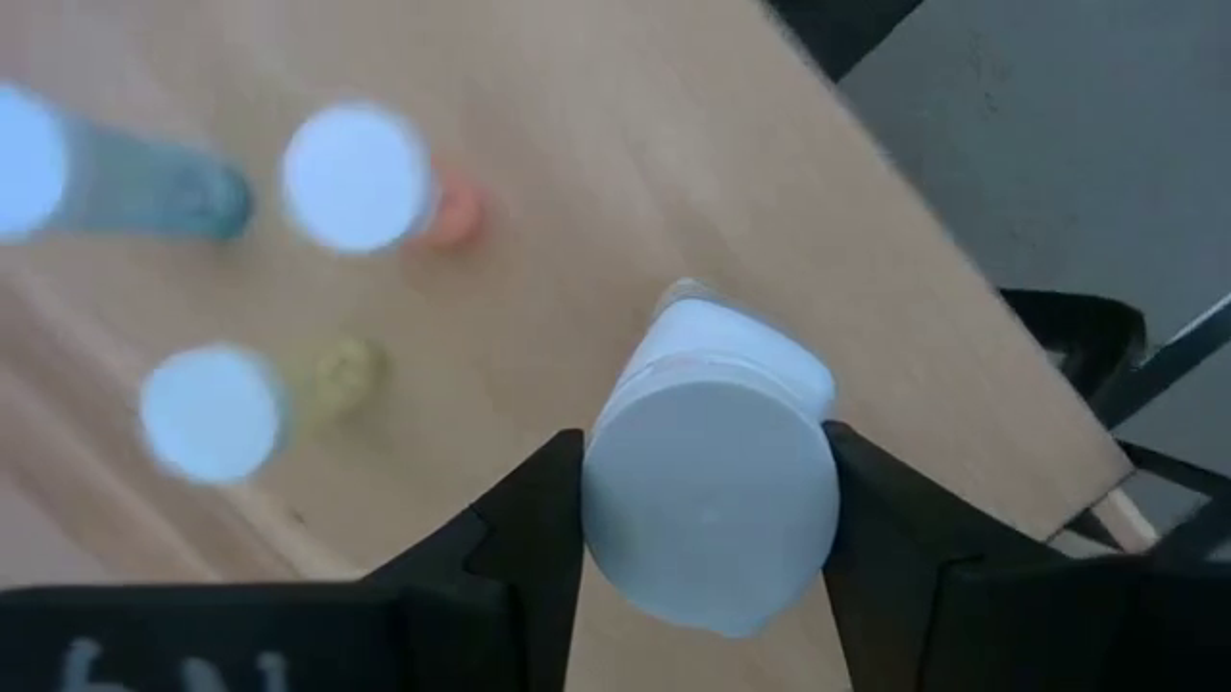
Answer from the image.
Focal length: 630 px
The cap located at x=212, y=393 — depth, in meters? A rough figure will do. That's 0.11m.
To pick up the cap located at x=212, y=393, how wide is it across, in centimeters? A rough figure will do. The cap located at x=212, y=393: about 3cm.
